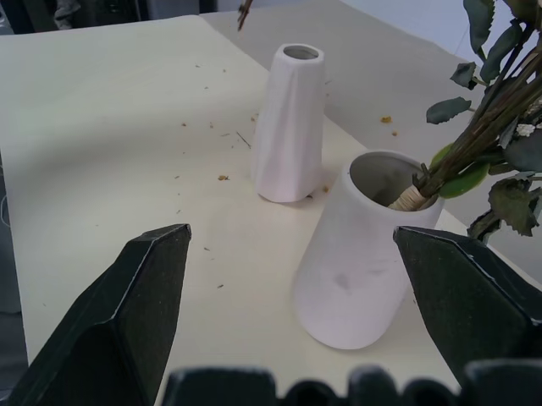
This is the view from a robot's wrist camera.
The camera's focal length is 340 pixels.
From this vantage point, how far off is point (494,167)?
14.7 centimetres
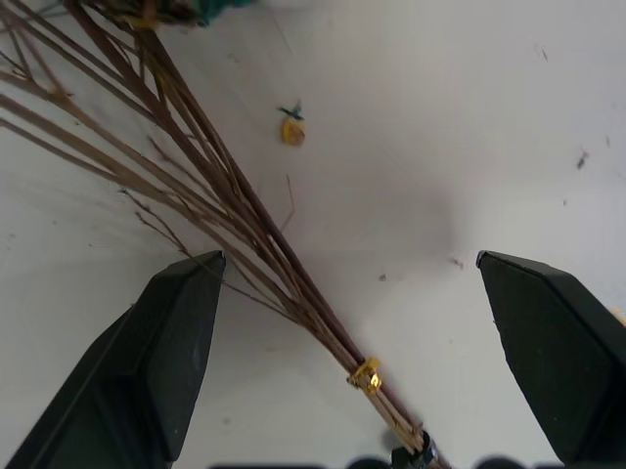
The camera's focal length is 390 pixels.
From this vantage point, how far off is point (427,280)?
12.2 centimetres
